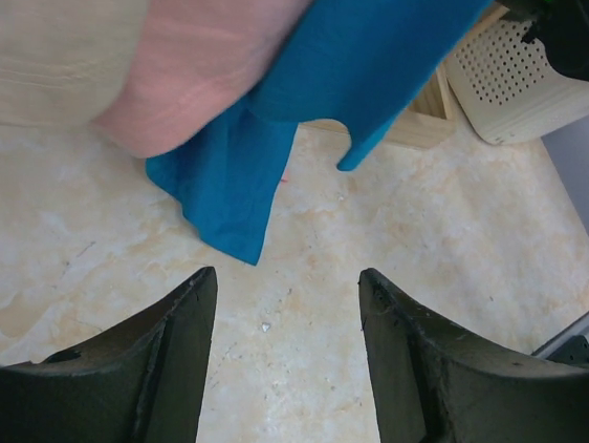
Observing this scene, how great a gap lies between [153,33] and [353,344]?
1.172ft

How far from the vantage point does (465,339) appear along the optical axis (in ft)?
0.276

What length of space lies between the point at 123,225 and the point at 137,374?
306 millimetres

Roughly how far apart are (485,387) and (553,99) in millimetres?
581

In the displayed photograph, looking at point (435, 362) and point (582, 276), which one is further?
point (582, 276)

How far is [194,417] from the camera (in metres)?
0.116

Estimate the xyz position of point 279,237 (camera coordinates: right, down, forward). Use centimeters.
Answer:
(-1.6, 1.7, 42.0)

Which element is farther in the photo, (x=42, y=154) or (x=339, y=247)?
(x=339, y=247)

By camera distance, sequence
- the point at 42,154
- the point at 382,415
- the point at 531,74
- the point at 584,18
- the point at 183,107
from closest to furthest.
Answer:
1. the point at 382,415
2. the point at 183,107
3. the point at 584,18
4. the point at 42,154
5. the point at 531,74

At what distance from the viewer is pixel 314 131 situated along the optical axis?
0.485 metres

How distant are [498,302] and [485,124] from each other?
25.5 centimetres

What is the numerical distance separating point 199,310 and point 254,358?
26.7cm

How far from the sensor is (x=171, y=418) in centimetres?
9.4

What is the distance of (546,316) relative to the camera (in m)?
0.571

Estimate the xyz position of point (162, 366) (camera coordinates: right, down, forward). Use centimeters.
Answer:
(-2.9, 3.2, 8.9)

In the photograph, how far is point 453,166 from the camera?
0.578 meters

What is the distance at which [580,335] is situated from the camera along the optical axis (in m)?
0.579

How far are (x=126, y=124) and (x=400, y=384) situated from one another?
14.5 cm

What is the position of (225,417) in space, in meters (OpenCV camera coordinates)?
(-0.059, 0.167, 0.344)

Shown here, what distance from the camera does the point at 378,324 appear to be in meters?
0.114

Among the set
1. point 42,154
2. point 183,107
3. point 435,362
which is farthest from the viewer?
point 42,154

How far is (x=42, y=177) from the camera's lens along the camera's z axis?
33.7cm

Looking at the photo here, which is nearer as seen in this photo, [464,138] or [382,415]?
[382,415]
